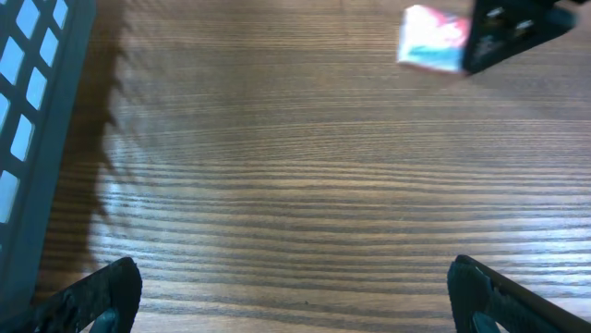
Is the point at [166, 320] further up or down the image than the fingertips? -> In the image, the point at [166, 320] appears further down.
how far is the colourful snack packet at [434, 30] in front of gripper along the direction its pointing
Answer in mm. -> 267 millimetres from the fingertips.
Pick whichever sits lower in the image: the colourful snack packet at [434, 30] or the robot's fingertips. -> In the image, the robot's fingertips appear lower than the colourful snack packet at [434, 30].
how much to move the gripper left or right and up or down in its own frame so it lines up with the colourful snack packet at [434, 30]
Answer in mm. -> Move 142 millimetres right and 63 millimetres up.
